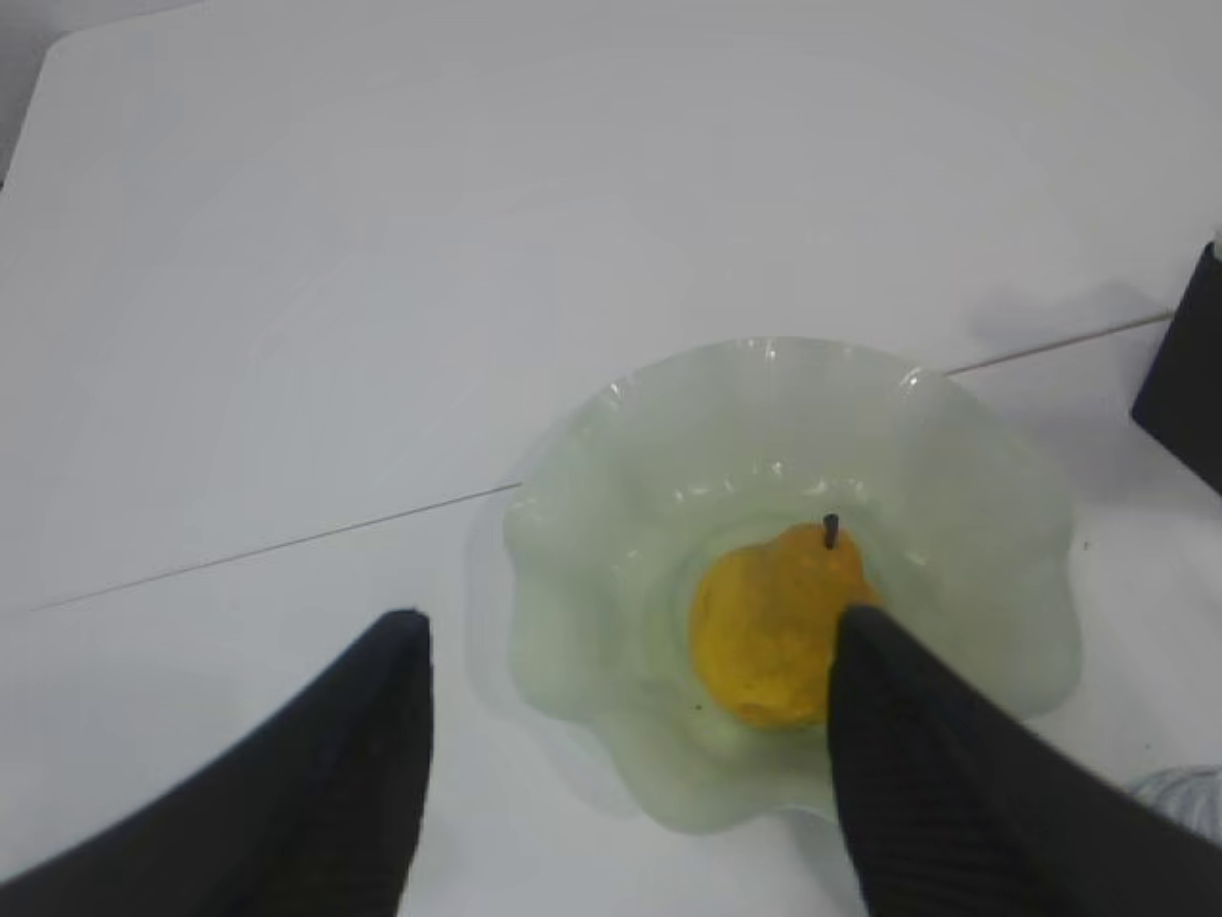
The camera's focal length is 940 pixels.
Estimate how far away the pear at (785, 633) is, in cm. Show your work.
Physical span ≈ 7.1 cm
Opposite edges: (696, 669), (877, 597)
Apparent span = √((877 - 696)² + (669 - 597)²) = 195 px
Distance from the camera = focal length × physical span / apparent span = 940 × 7.1 / 195 = 34.2 cm
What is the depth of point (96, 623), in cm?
45.2
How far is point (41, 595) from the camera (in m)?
0.47
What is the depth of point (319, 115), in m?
0.70
